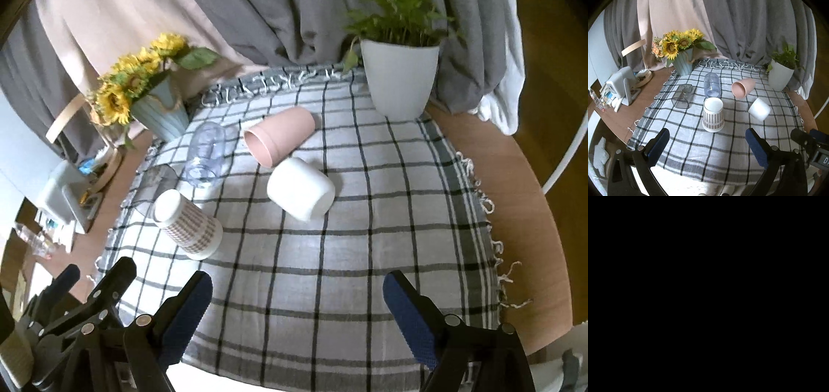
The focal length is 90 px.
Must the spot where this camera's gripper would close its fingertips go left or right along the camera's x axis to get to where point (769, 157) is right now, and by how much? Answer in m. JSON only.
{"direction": "right", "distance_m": 0.052}

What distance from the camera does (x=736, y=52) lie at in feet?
1.591

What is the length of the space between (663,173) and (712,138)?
189 millimetres

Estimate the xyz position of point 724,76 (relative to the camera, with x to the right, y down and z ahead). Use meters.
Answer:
(0.091, -0.135, 0.473)

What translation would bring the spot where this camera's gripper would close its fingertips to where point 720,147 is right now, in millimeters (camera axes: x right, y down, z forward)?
(38, 94, 110)

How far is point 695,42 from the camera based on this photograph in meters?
0.431

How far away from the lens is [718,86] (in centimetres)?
34.7

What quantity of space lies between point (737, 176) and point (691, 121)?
8.92 inches

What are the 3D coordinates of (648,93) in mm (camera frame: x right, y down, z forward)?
(-330, -51, 440)

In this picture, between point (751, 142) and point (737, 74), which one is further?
point (737, 74)

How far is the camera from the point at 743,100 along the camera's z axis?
14.16 inches

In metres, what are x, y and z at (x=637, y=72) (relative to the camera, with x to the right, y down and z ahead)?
(-0.643, -0.280, 0.645)

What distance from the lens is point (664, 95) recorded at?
405 mm

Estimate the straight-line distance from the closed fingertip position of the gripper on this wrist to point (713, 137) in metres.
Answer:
0.152

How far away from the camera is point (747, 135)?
10.1 cm

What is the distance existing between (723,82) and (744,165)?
14.88 inches

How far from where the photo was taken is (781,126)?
258mm

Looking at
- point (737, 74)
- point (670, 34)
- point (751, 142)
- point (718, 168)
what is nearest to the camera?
point (751, 142)

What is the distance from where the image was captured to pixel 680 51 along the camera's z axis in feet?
1.245

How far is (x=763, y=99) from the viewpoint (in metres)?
0.361

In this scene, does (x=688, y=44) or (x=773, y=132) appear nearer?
(x=773, y=132)

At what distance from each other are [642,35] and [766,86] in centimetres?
89.7

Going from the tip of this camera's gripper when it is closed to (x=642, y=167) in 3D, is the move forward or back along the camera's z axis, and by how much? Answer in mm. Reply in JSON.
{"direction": "back", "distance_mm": 88}

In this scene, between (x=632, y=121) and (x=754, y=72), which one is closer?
(x=632, y=121)

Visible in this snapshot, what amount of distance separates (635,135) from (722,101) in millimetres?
378

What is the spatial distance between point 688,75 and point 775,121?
19.29 inches

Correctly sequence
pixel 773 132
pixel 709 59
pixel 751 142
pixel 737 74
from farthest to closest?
pixel 709 59, pixel 737 74, pixel 773 132, pixel 751 142
